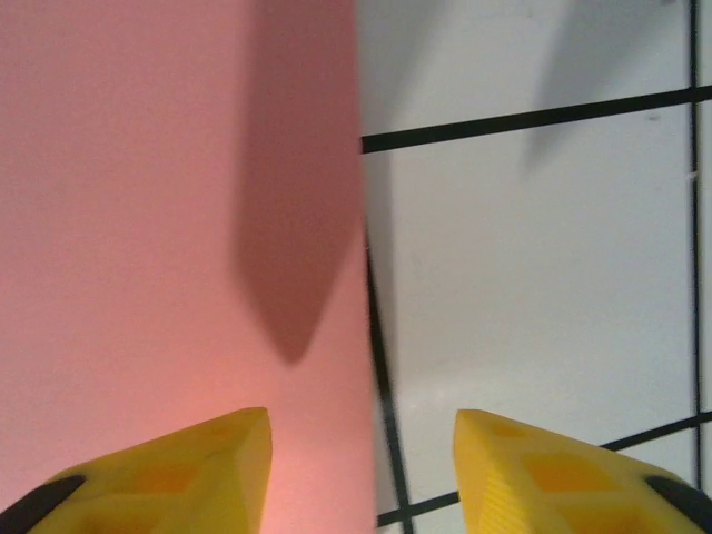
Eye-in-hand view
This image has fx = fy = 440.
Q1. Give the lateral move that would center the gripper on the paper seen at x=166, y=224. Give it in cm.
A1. I'd say 4.3 centimeters left.

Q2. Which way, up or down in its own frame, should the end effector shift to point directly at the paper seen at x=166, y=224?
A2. Shift up.

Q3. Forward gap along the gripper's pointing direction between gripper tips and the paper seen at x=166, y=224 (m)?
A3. That'd be 0.023 meters.

